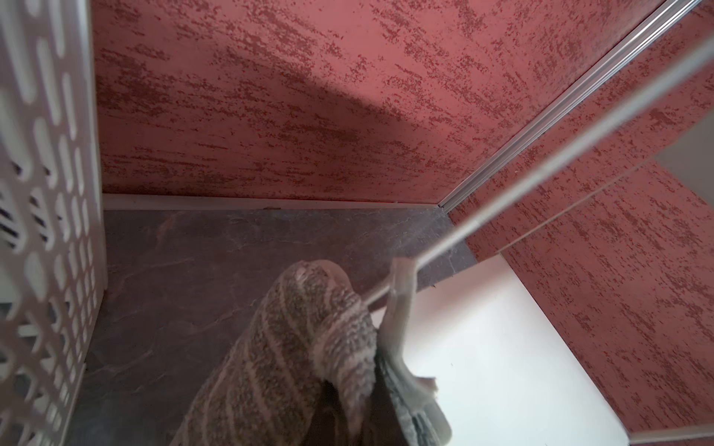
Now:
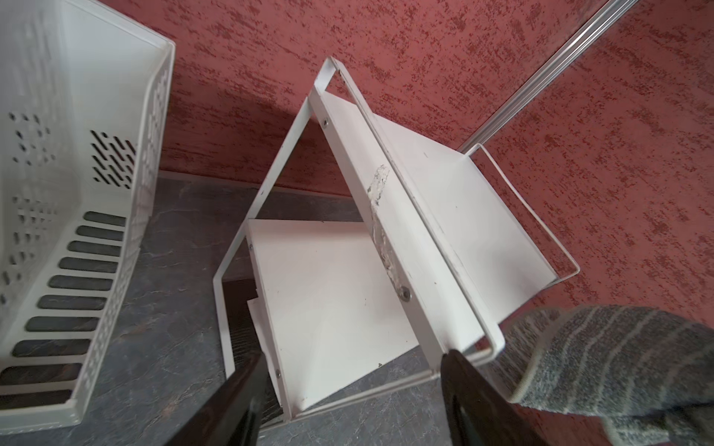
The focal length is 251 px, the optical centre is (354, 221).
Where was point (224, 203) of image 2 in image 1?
[232, 239]
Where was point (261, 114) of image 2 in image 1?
[286, 93]
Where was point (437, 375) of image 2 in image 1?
moved
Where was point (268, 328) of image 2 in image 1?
out of view
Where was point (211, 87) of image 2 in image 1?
[201, 41]
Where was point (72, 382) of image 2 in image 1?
out of view
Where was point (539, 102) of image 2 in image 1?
[640, 65]
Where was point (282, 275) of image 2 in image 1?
out of view
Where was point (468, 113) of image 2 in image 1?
[547, 85]
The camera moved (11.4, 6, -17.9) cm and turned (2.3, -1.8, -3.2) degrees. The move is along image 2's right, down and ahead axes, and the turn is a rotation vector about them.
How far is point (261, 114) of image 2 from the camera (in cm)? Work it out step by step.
Match in image 1: (286, 93)
Lens distortion: small, but non-square pixels can throw off triangulation
Estimated depth ≈ 47.3 cm
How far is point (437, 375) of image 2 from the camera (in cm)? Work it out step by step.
Match in image 1: it moved, so can't triangulate
Estimated depth ≈ 11.9 cm
